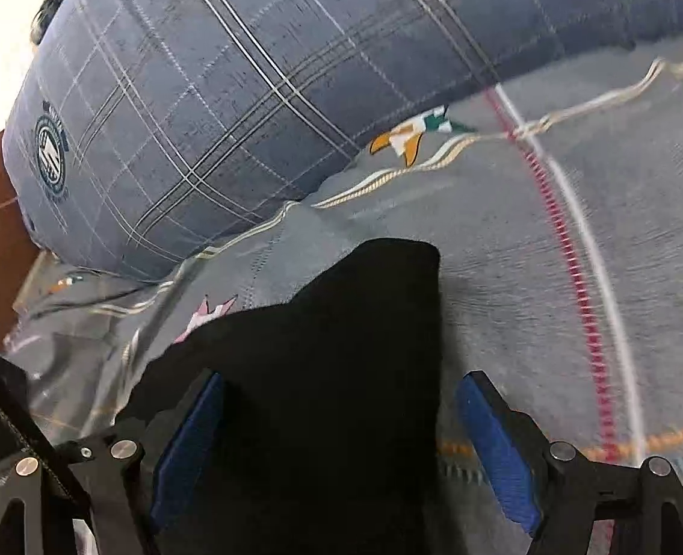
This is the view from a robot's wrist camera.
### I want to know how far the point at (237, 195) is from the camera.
40.9 cm

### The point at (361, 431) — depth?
11.6 cm

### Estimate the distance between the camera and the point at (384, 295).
14.8 cm

